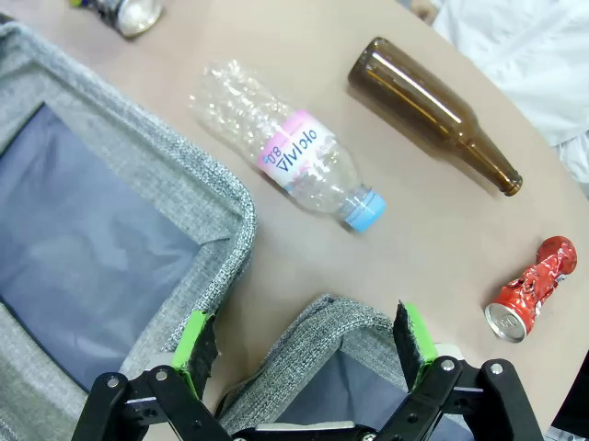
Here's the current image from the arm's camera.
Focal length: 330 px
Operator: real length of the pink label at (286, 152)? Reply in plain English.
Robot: Around 56 millimetres, longest side.
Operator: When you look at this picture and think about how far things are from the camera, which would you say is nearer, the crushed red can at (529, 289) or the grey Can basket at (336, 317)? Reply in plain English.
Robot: I'd say the grey Can basket.
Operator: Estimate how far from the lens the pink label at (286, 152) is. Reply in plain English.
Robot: About 242 millimetres from the camera.
